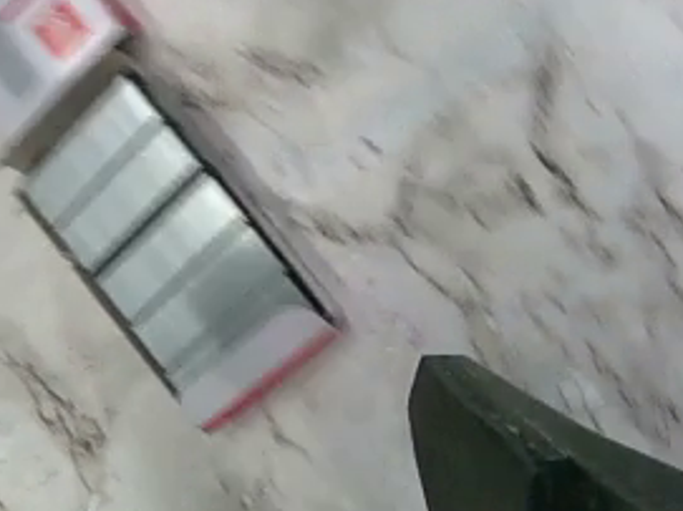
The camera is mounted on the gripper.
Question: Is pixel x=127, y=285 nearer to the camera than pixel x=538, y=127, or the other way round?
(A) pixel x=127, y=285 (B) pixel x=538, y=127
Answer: B

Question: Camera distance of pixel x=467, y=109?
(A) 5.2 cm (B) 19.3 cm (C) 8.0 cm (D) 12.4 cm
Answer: B

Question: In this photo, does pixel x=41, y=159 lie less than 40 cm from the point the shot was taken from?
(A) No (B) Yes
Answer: B

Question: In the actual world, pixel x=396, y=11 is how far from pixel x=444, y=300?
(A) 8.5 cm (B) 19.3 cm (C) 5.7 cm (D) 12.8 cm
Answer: C

